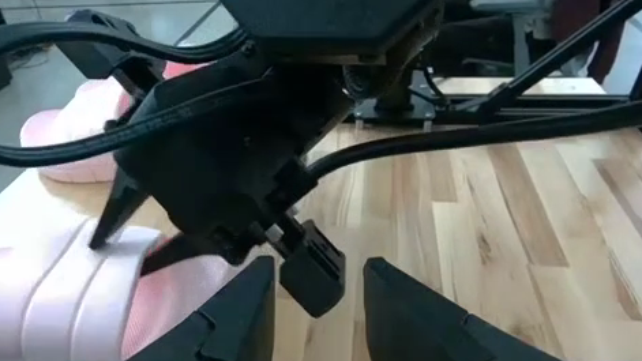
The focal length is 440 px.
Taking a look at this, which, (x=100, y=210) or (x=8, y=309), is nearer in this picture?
(x=8, y=309)

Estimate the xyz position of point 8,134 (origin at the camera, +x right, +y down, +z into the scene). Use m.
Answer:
(-1.893, -0.284, 2.529)

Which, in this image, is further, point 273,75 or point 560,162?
point 560,162

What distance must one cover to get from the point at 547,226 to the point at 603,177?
0.145 metres

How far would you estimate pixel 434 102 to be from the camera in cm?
73.9

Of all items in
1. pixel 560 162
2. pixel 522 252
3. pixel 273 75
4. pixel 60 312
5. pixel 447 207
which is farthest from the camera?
pixel 560 162

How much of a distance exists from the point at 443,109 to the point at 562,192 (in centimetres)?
22.4

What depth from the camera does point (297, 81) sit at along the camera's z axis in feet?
0.681

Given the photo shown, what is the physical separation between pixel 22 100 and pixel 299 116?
11.345ft

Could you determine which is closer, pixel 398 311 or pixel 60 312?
pixel 398 311

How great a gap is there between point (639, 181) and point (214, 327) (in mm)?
686

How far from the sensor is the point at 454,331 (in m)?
0.069

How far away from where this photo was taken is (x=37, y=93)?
3.011m

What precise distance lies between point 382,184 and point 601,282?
0.270 metres

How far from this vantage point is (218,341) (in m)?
0.062

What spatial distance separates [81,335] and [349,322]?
257 mm

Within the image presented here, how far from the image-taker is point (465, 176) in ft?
2.044

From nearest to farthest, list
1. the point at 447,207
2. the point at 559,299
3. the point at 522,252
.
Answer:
1. the point at 559,299
2. the point at 522,252
3. the point at 447,207

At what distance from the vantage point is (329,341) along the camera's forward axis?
41.2cm

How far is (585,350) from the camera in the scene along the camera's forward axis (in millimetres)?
402

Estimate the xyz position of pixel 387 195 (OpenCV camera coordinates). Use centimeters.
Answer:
(8.7, 2.0, 59.3)

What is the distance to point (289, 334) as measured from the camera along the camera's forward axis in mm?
419

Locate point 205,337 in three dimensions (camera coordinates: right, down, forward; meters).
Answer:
(-0.017, 0.023, 0.064)
